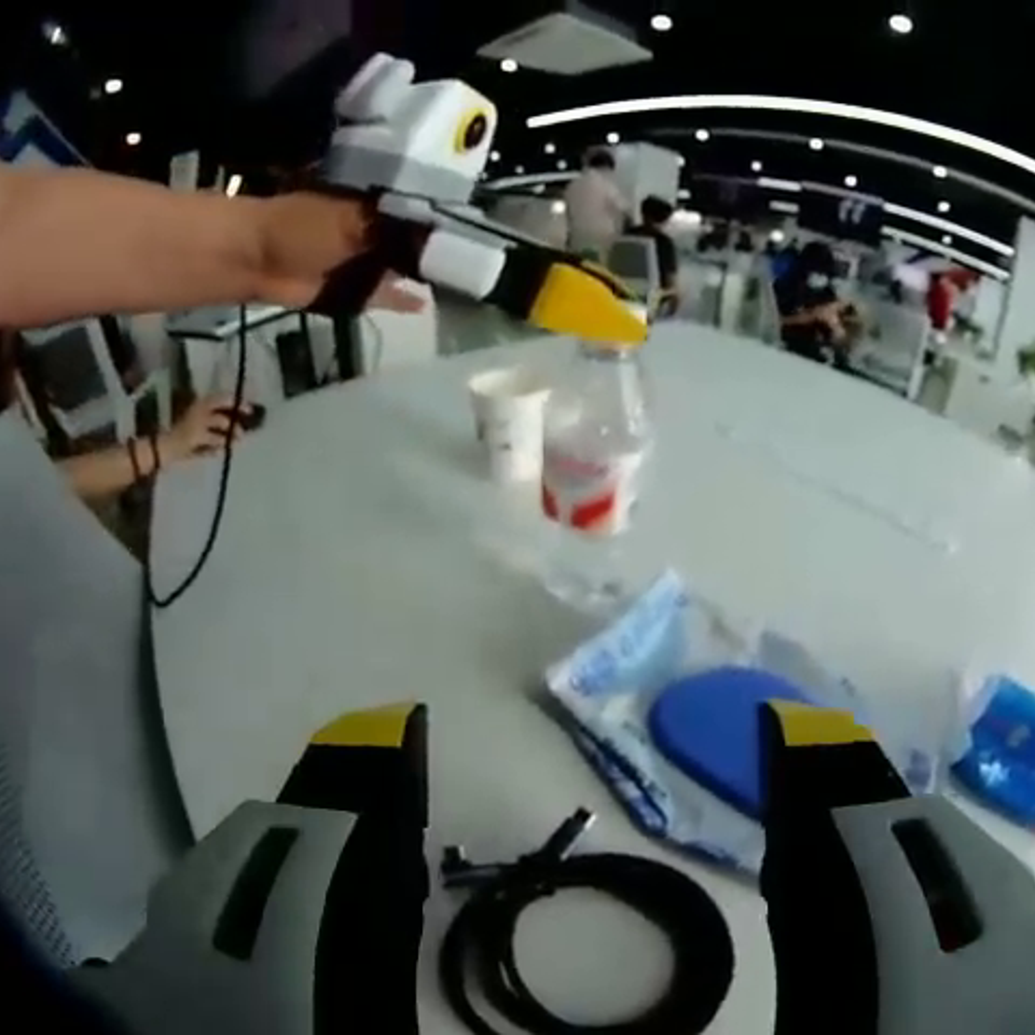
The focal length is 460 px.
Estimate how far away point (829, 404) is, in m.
0.675
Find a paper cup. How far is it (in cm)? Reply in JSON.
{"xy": [514, 425], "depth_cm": 36.5}
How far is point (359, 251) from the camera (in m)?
0.167
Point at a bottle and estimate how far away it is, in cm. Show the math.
Location: (600, 432)
Opposite edges: (542, 473), (643, 478)
Apparent size = √((643 − 542)² + (478 − 473)²) = 101 px
Physical size ≈ 5.2 cm
Distance from the camera = focal length × physical size / apparent size = 460 × 5.2 / 101 = 23.7 cm
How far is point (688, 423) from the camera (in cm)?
53.2
